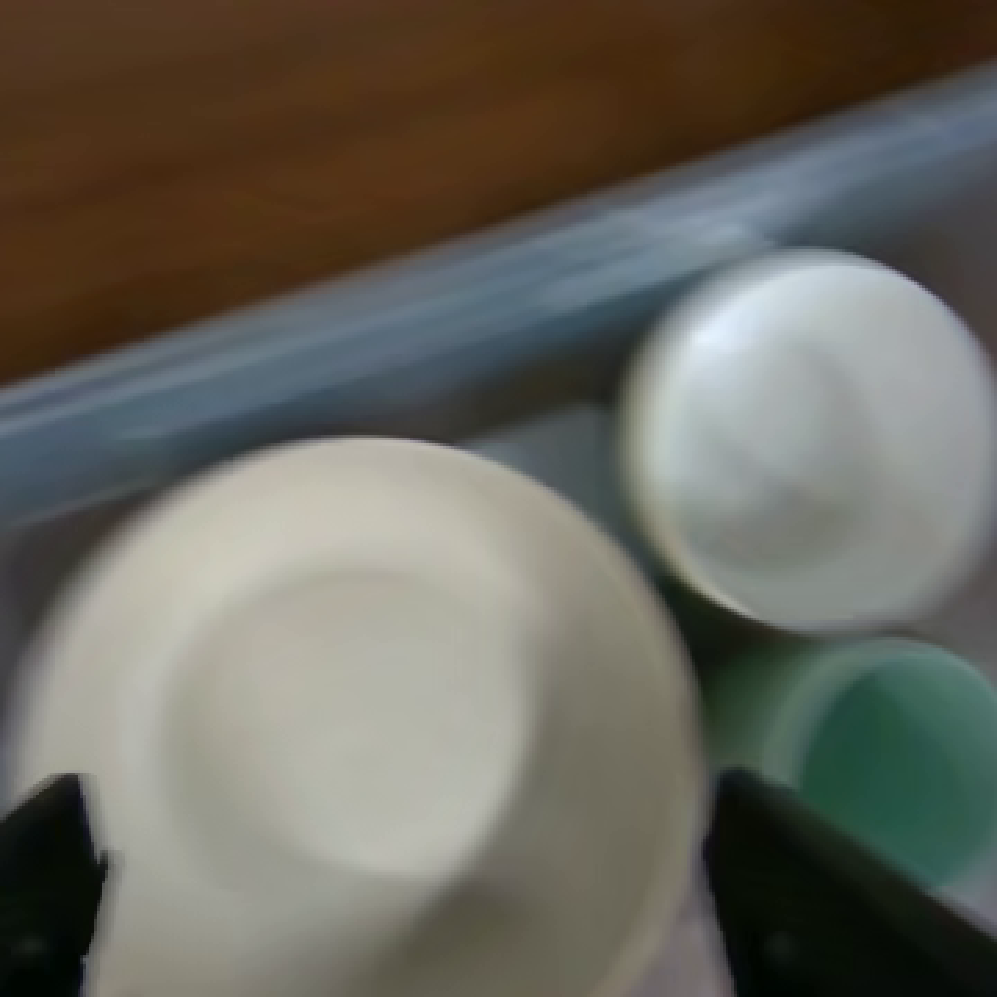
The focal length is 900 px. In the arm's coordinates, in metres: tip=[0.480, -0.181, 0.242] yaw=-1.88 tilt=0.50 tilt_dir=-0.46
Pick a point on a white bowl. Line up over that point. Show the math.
White bowl: at (358, 688)
Where the gripper would land: (358, 622)
Error right in the picture: about 0.001 m
Error up in the picture: about -0.023 m
Picture right, in the arm's axes = (cos(yaw), sin(yaw)) = (cos(-1.88), sin(-1.88)) = (-0.304, -0.953)
Picture up, in the arm's axes = (-sin(yaw), cos(yaw)) = (0.953, -0.304)
Move = error right * picture right + error up * picture up = 0.001 * (-0.304, -0.953) + (-0.023) * (0.953, -0.304) = (-0.022, 0.006) m
Target = tip + move = (0.480, -0.181) + (-0.022, 0.006) = (0.458, -0.175) m
Length of the move = sqrt((-0.022)^2 + 0.006^2) = 0.023 m
Lined up before moving (within 0.02 m)? 0.023 >= 0.02, so no
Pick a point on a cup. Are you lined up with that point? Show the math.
Cup: at (868, 721)
Where the gripper would land: (358, 622)
Error right in the picture: about 0.173 m
Error up in the picture: about -0.031 m
Picture right, in the arm's axes = (cos(yaw), sin(yaw)) = (cos(-1.88), sin(-1.88)) = (-0.304, -0.953)
Picture up, in the arm's axes = (-sin(yaw), cos(yaw)) = (0.953, -0.304)
Move = error right * picture right + error up * picture up = 0.173 * (-0.304, -0.953) + (-0.031) * (0.953, -0.304) = (-0.082, -0.155) m
Target = tip + move = (0.480, -0.181) + (-0.082, -0.155) = (0.398, -0.336) m
Length of the move = sqrt((-0.082)^2 + (-0.155)^2) = 0.175 m
Lined up (within 0.02 m)? 0.175 >= 0.02, so no
